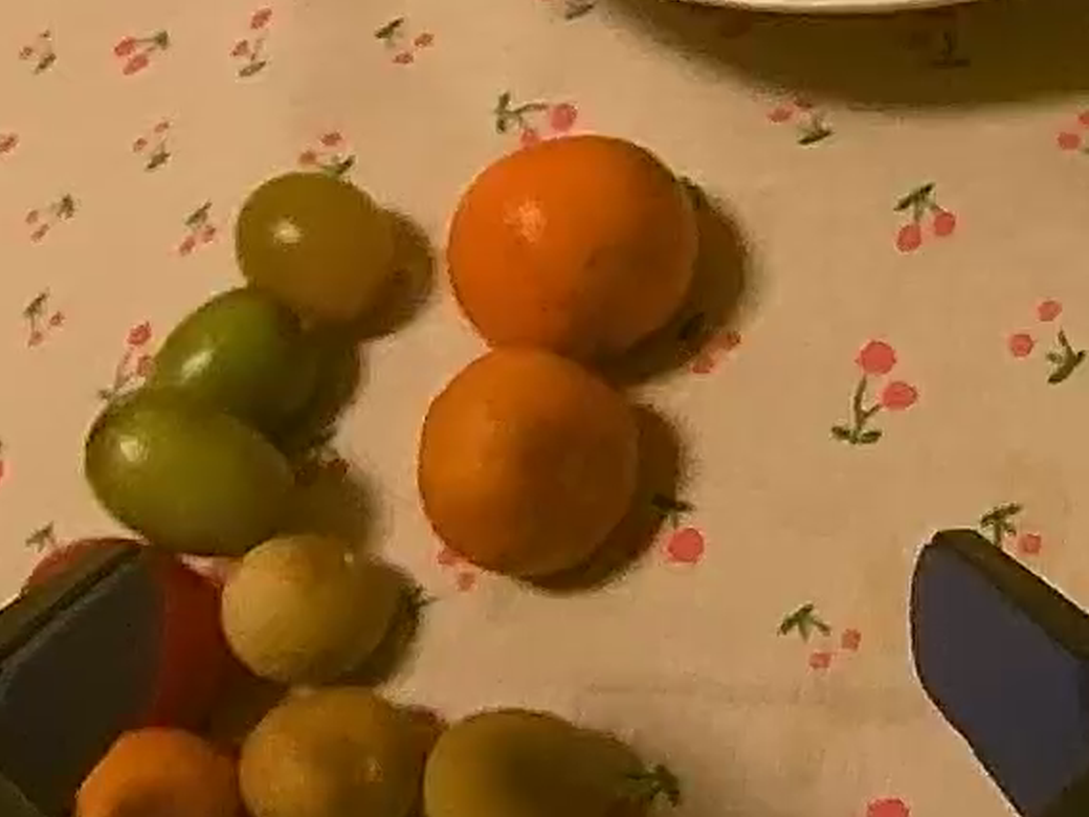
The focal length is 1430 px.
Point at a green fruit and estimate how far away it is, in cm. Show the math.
Position in the image: (175, 467)
Opposite edges: (93, 430), (278, 523)
Size in the image = √((278 − 93)² + (523 − 430)²) = 207 px
Actual size ≈ 3.5 cm
Distance = focal length × actual size ÷ size in the image = 1430 × 3.5 ÷ 207 = 24.2 cm
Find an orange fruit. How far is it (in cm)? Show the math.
Position in the image: (578, 234)
Opposite edges: (449, 223), (695, 264)
Size in the image = √((695 − 449)² + (264 − 223)²) = 249 px
Actual size ≈ 4.2 cm
Distance = focal length × actual size ÷ size in the image = 1430 × 4.2 ÷ 249 = 24.1 cm
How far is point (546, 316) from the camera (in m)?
0.232
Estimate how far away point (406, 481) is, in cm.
25.1
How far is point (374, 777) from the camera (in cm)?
20.4
